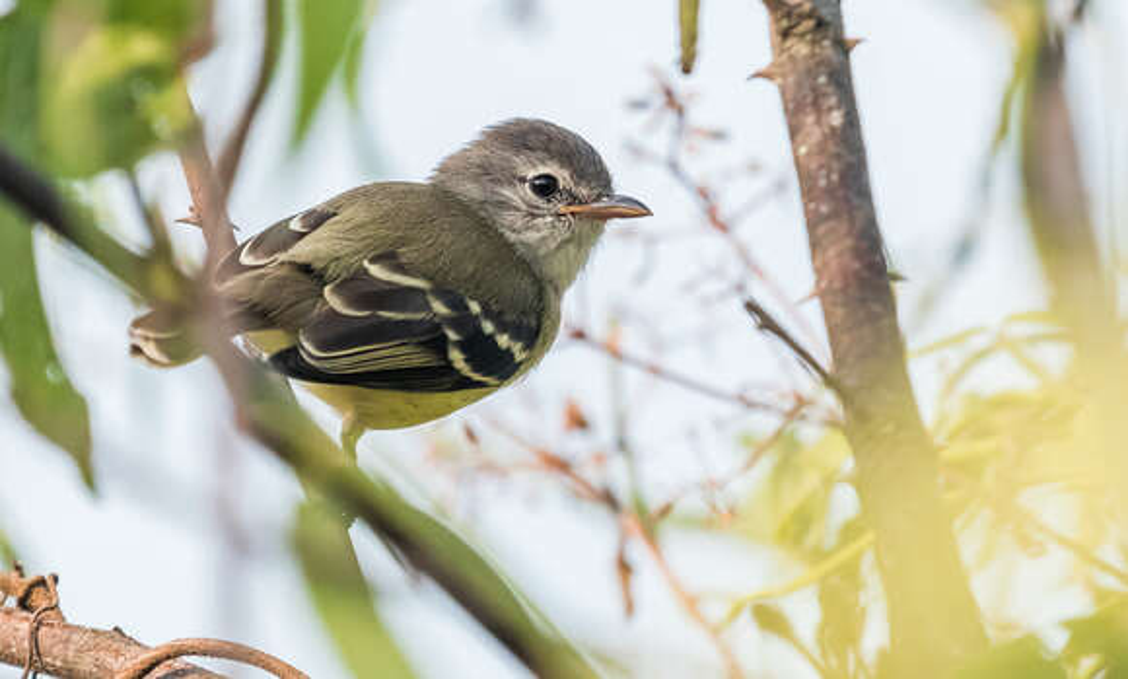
### Before I do anything, I need to know how wide the small bird at pixel (419, 279) is.
(A) 44 millimeters (B) 72 millimeters
(A)

### What is the depth value of the small bird at pixel (419, 279)?
(A) 706 millimeters (B) 360 millimeters
(B)

